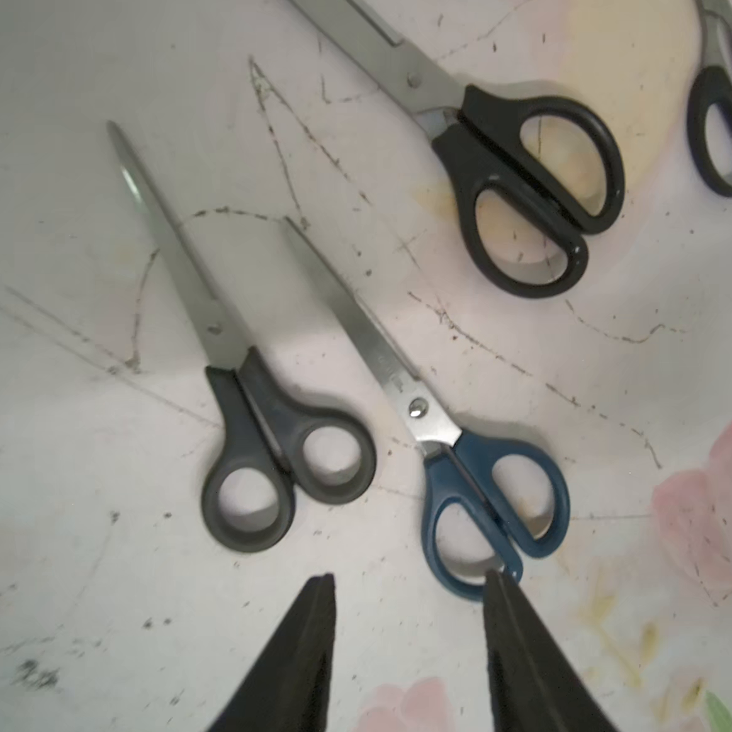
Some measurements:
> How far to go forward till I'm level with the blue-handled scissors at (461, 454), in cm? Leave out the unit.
7.1
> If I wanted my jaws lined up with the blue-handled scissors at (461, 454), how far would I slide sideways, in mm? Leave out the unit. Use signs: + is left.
-20
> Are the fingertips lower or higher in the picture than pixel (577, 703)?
higher
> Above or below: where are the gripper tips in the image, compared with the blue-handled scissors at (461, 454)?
below
